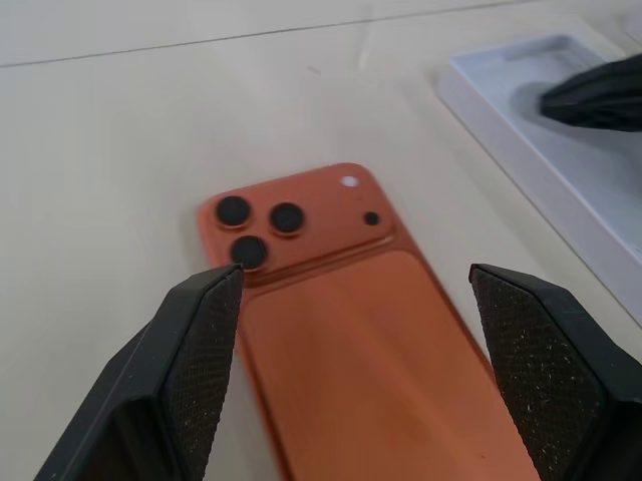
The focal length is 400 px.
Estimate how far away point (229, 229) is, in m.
0.151
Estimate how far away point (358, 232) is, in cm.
15.7
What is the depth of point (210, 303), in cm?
7.8
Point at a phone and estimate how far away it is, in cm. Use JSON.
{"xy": [397, 376], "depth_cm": 12.7}
